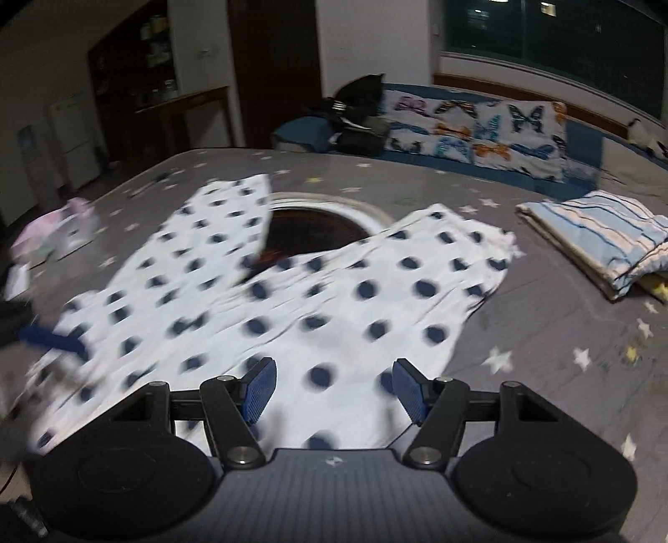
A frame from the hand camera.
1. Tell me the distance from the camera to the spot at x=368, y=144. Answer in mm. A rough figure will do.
About 1549 millimetres
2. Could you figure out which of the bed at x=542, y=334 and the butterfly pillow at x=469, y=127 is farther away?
The butterfly pillow
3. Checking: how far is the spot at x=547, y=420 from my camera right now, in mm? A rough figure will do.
About 63 millimetres
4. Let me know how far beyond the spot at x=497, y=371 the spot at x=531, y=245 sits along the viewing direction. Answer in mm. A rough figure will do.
About 125 millimetres
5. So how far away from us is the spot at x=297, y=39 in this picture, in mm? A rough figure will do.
About 1970 millimetres
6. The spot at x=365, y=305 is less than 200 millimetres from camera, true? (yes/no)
No
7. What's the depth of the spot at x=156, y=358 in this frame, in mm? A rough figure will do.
About 231 millimetres
